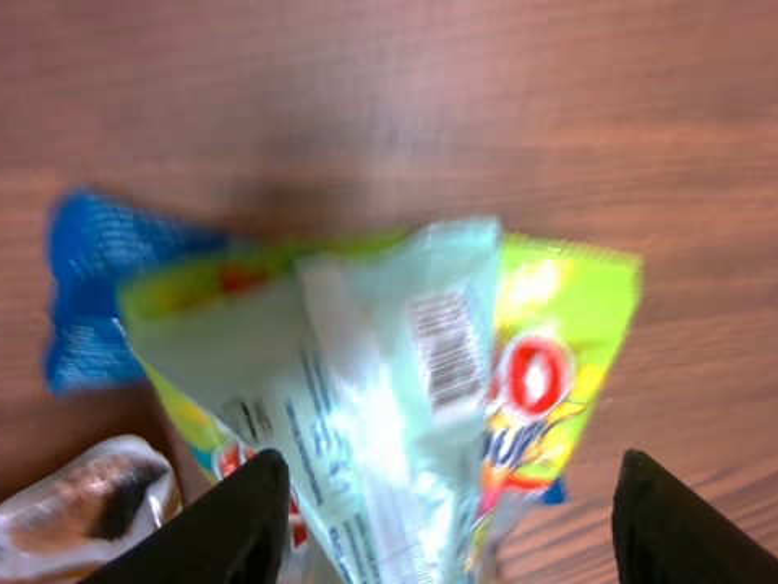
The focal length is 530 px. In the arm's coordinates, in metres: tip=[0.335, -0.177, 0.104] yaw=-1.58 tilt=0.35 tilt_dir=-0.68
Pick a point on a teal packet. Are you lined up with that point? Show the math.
Teal packet: pixel (334, 362)
Spot straight below the gripper: (418, 427)
Offset right in the image ~ -0.018 m
Offset up in the image ~ 0.016 m
Image right, in the arm's axes = (cos(yaw), sin(yaw)) = (cos(-1.58), sin(-1.58)) = (-0.009, -1.000)
Image up, in the arm's axes = (-sin(yaw), cos(yaw)) = (1.000, -0.009)
Move = offset right * image right + offset up * image up = -0.018 * (-0.009, -1.000) + 0.016 * (1.000, -0.009) = (0.016, 0.018) m
Target = tip + move = (0.335, -0.177) + (0.016, 0.018) = (0.351, -0.159) m
Distance to move = sqrt(0.016**2 + 0.018**2) = 0.024 m
Lined up (within 0.02 m)? 0.024 >= 0.02, so no
